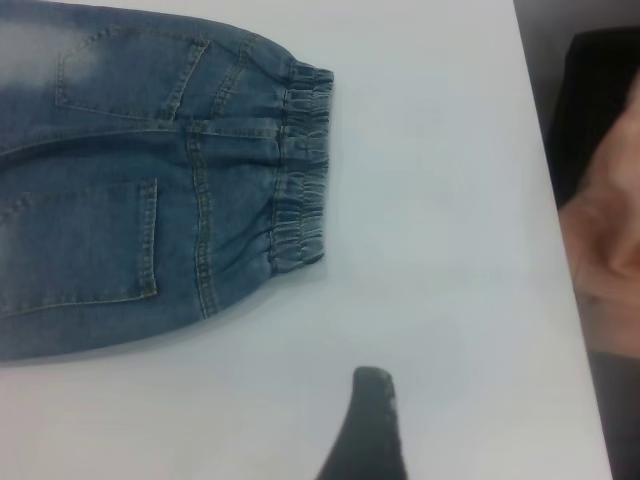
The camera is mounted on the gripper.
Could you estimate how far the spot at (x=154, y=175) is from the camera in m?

0.498

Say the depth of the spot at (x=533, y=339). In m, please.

0.428

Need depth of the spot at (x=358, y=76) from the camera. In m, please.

0.571

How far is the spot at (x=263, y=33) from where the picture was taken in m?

0.605

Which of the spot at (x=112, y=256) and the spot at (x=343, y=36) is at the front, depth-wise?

spot at (x=112, y=256)

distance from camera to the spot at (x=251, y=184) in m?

0.489

